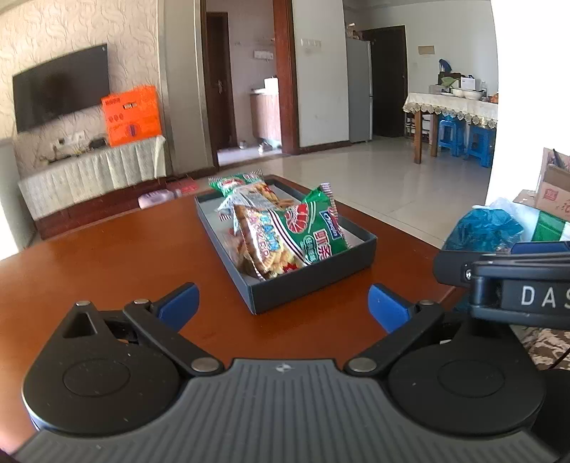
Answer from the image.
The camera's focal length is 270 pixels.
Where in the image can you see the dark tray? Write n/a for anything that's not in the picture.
(314, 281)
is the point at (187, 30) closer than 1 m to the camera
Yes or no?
No.
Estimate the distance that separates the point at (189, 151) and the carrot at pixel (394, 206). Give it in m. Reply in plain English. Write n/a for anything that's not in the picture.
n/a
